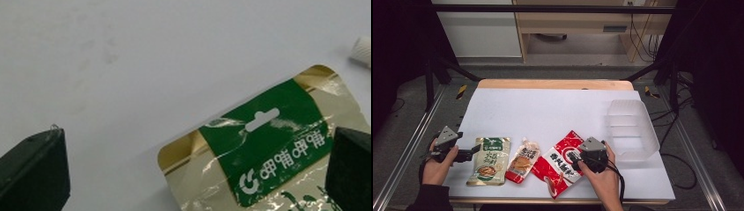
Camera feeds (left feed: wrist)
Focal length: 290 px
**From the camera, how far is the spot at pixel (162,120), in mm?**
Looks like 198 millimeters.

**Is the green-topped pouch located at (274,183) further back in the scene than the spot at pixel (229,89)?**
no

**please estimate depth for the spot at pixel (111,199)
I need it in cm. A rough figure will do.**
Somewhere near 16 centimeters.

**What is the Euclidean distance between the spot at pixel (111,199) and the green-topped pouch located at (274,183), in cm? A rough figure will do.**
Best guess: 9 centimeters.

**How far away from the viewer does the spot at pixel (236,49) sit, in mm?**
Depth: 246 millimeters.

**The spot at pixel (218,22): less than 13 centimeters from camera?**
no

